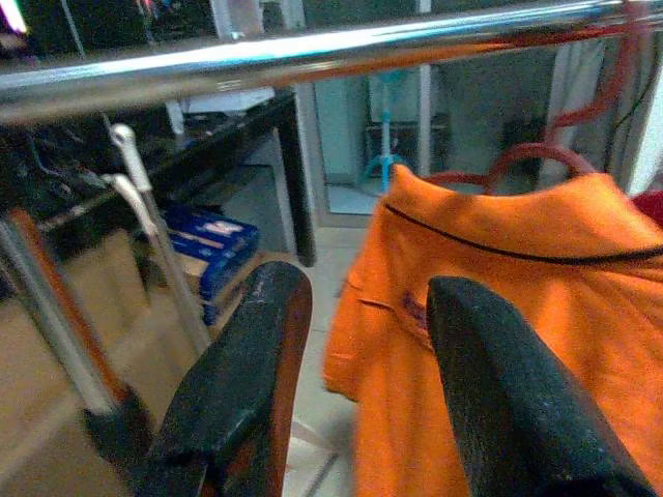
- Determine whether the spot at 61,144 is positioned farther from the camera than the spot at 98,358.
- yes
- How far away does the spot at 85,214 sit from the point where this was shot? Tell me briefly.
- Roughly 76 cm from the viewpoint.
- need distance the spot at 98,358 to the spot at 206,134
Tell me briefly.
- Roughly 87 cm.
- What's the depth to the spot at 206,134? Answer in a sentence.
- I'd estimate 103 cm.
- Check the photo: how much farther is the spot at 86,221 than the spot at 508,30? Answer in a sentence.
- It's 57 cm farther away.
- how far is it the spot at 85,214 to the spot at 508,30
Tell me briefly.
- About 78 cm, straight-line.
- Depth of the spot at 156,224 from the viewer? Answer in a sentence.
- It's about 75 cm away.
